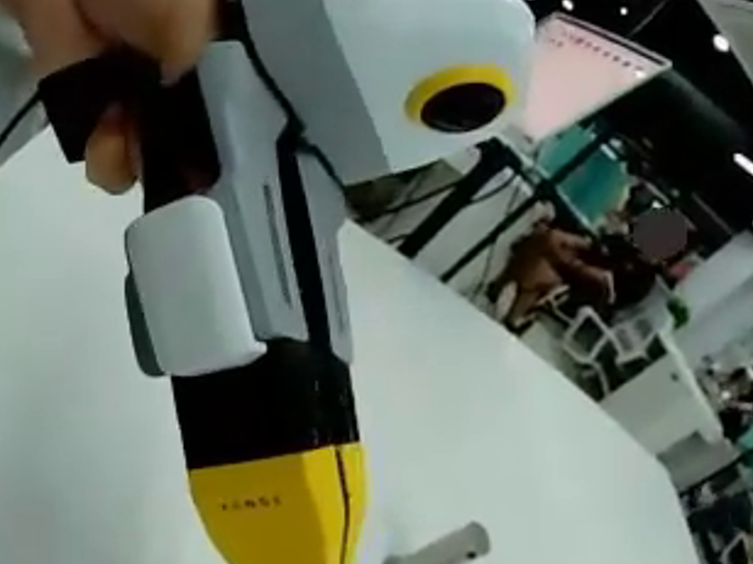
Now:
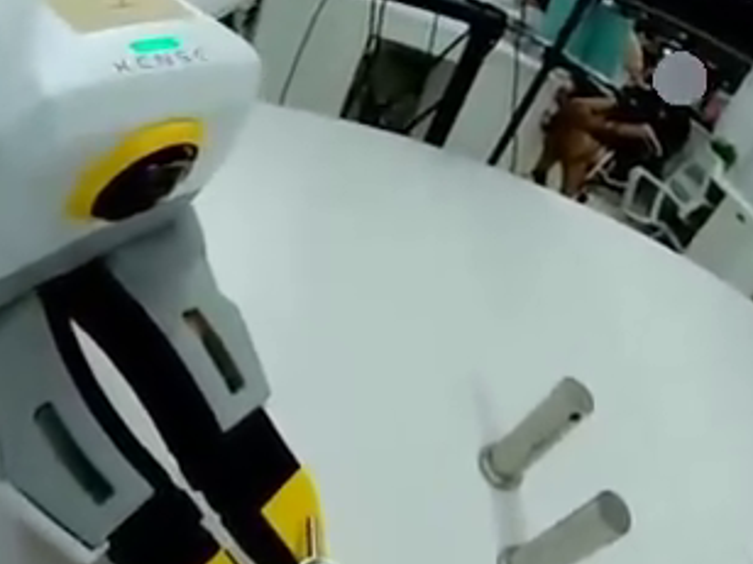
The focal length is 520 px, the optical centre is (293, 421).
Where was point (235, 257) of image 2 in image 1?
hidden
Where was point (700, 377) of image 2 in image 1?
[591, 528]
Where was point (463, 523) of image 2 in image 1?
out of view
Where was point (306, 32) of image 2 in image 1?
hidden
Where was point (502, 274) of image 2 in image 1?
[439, 404]
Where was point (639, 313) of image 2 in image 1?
[550, 461]
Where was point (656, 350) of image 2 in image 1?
[557, 498]
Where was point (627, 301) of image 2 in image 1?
[542, 448]
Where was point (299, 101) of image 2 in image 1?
hidden
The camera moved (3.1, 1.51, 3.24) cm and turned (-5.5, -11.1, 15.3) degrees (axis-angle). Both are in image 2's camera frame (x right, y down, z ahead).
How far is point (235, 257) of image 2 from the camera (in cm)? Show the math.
Match in image 1: hidden, so can't triangulate
Depth ≈ 28.5 cm
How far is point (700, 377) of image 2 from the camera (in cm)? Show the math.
Match in image 1: (591, 528)
Lens distortion: too large to triangulate
Depth ≈ 39.1 cm
